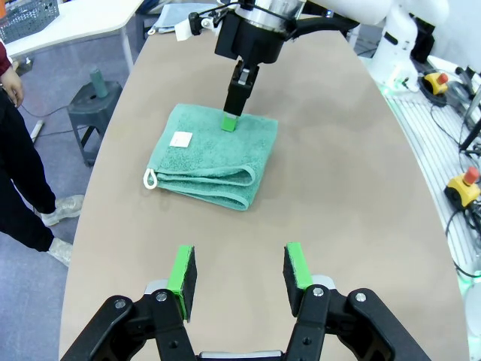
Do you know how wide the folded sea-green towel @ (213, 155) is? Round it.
Best guess: 18 cm.
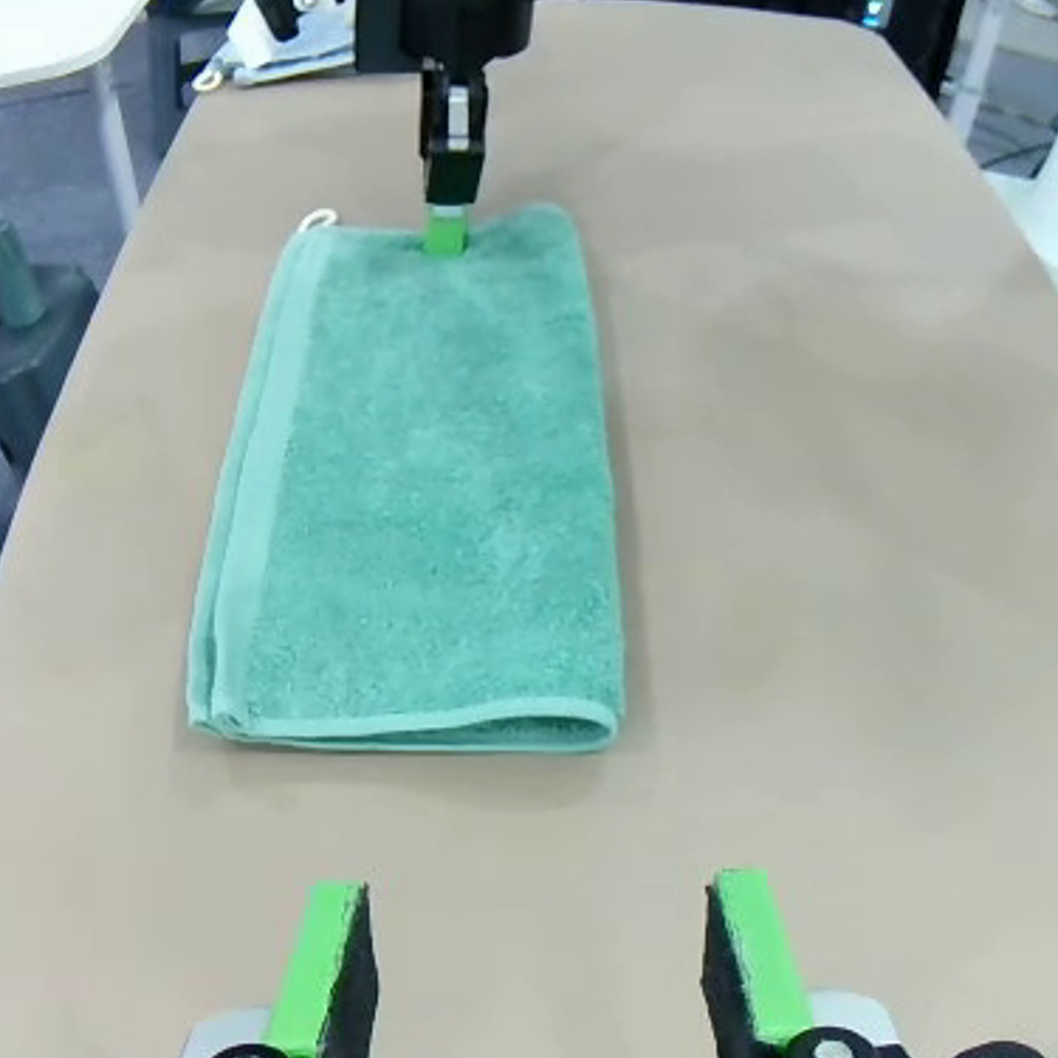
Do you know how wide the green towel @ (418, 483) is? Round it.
Best guess: 18 cm.
